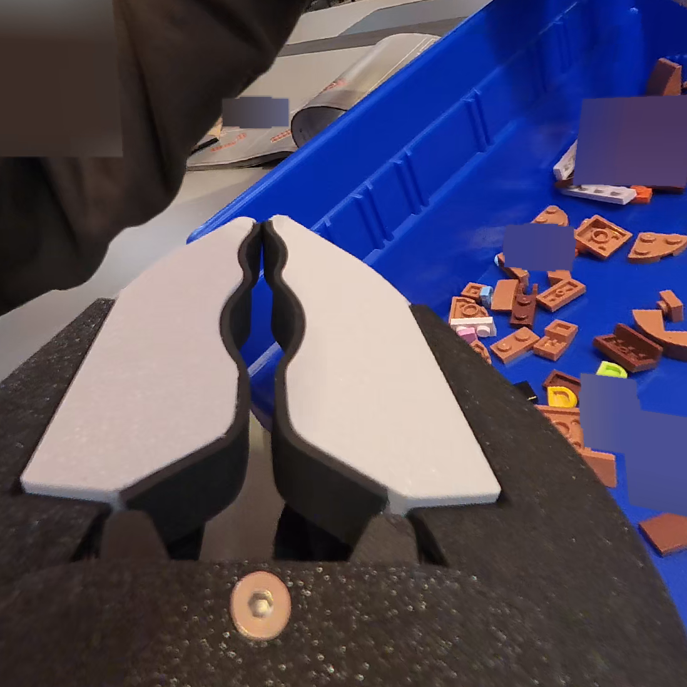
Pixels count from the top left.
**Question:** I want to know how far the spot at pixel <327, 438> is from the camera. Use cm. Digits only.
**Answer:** 7

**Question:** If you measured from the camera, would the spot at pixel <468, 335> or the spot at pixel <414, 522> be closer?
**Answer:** spot at pixel <414, 522>

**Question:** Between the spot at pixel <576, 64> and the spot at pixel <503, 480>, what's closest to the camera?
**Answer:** spot at pixel <503, 480>

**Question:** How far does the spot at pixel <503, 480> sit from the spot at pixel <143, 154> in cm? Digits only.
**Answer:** 24

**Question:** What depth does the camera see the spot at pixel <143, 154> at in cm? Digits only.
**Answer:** 24

